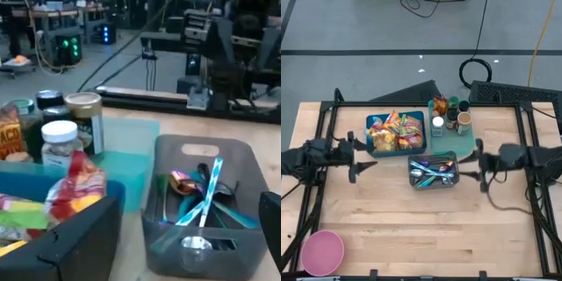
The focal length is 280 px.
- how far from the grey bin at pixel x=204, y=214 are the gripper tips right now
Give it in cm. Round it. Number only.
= 26
